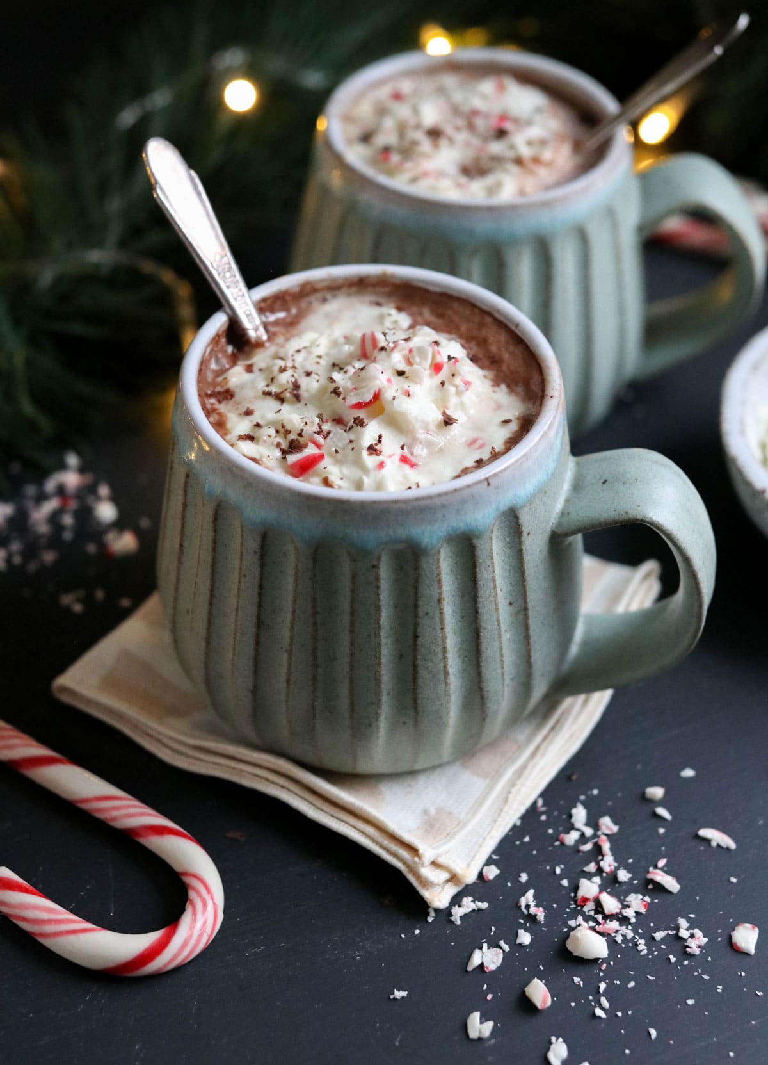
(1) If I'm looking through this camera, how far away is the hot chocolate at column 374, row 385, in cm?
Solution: I'd say 43.0 centimeters.
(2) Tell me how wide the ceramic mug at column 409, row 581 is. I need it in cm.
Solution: Something like 12.2 centimeters.
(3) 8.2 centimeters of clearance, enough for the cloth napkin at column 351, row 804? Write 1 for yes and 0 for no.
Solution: 0
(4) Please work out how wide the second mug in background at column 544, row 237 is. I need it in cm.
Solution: Roughly 12.6 centimeters.
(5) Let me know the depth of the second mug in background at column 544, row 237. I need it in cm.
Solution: Looks like 51.0 centimeters.
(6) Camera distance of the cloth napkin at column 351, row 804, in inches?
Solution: Roughly 17.6 inches from the viewpoint.
